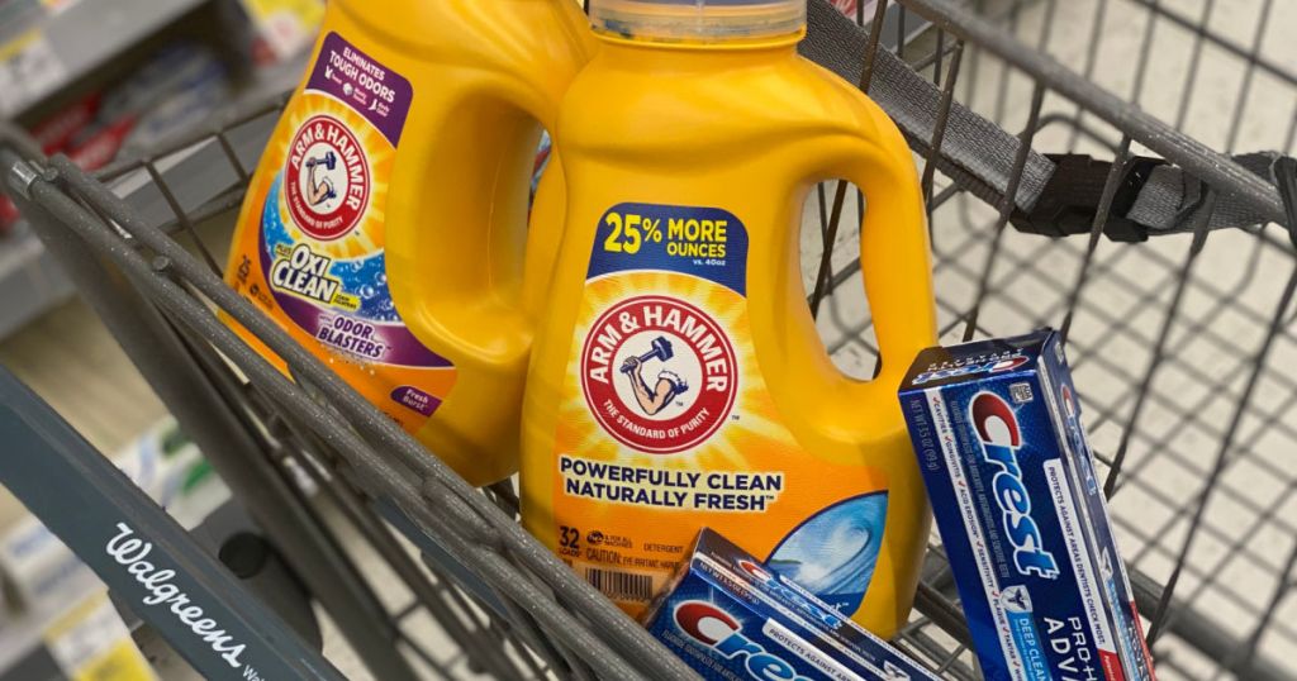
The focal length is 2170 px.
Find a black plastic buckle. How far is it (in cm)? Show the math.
Position in the image: (1086, 198)
Edges: (1010, 218), (1165, 161)
Size in the image = √((1165 − 1010)² + (218 − 161)²) = 165 px
Real size ≈ 6.6 cm
Distance from the camera = focal length × real size / size in the image = 2170 × 6.6 / 165 = 86.8 cm
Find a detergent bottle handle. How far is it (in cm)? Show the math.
Position in the image: (888, 247)
Edges: (875, 104), (894, 403)
Size in the image = √((894 − 875)² + (403 − 104)²) = 300 px
Real size ≈ 11.5 cm
Distance from the camera = focal length × real size / size in the image = 2170 × 11.5 / 300 = 83.2 cm
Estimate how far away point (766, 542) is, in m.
0.853
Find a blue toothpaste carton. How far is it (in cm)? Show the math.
Position in the image: (764, 624)
Edges: (663, 590), (935, 679)
Size in the image = √((935 − 663)² + (679 − 590)²) = 286 px
Real size ≈ 10.9 cm
Distance from the camera = focal length × real size / size in the image = 2170 × 10.9 / 286 = 82.7 cm
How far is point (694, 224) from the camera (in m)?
0.818
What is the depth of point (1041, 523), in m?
0.797
